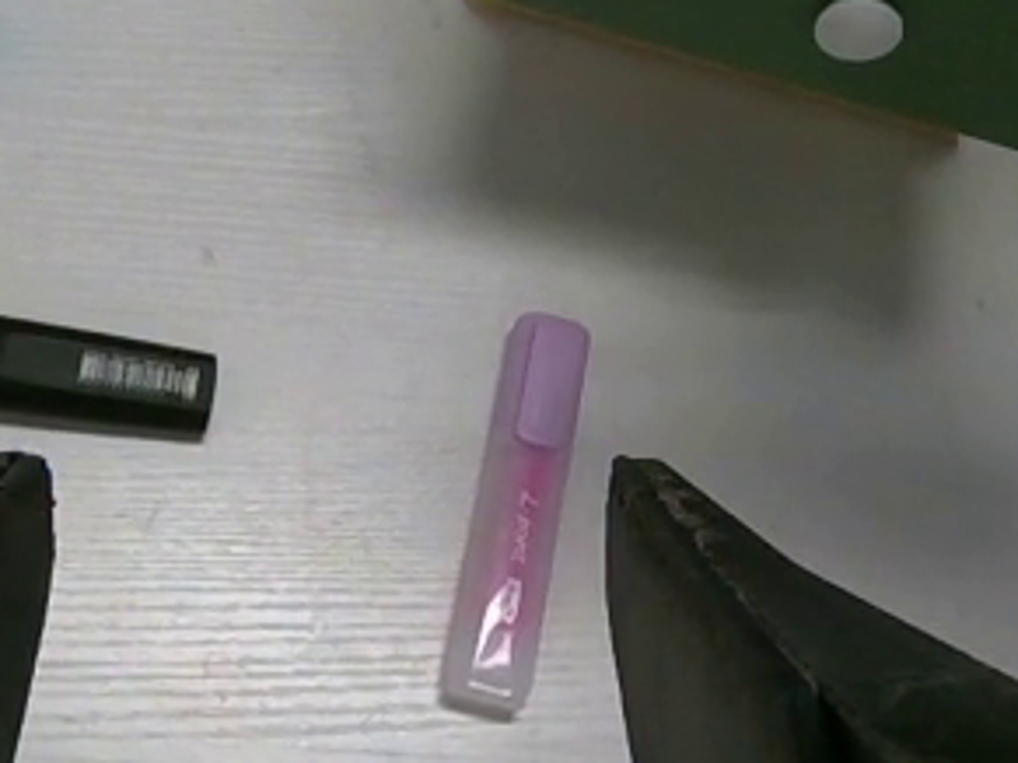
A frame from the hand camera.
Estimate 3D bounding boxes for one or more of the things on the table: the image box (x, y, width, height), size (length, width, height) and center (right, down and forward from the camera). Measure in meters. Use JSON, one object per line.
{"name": "purple highlighter", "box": [441, 315, 150, 403], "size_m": [0.114, 0.026, 0.016], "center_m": [0.002, 0.037, 0.396]}

